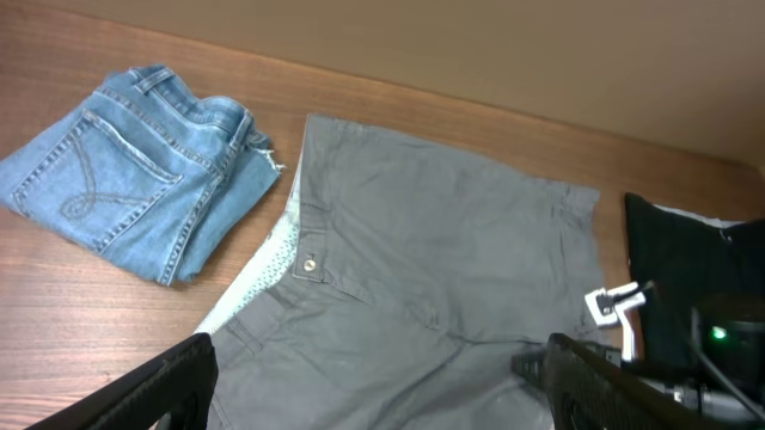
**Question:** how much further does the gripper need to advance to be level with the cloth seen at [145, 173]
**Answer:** About 0.339 metres

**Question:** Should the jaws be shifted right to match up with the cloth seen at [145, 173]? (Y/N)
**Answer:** N

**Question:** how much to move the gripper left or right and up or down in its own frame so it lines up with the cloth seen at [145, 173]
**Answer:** 0.268 metres left, then 0.076 metres down

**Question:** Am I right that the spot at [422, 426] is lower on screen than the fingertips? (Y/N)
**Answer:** Y

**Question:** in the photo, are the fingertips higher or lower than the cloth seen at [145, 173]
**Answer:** Lower

